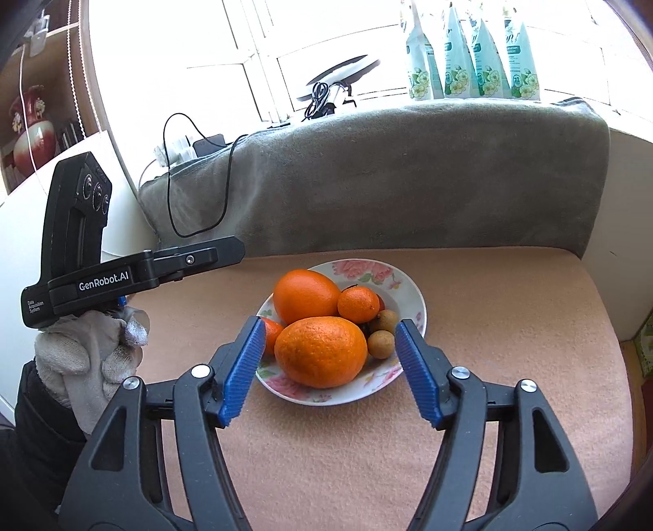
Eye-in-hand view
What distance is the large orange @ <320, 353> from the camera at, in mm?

167 mm.

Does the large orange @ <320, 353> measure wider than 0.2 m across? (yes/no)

No.

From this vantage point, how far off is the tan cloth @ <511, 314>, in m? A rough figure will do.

0.20 m.

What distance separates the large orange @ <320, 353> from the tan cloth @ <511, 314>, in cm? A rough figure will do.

19 cm.

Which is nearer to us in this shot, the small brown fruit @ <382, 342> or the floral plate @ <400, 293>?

The small brown fruit.

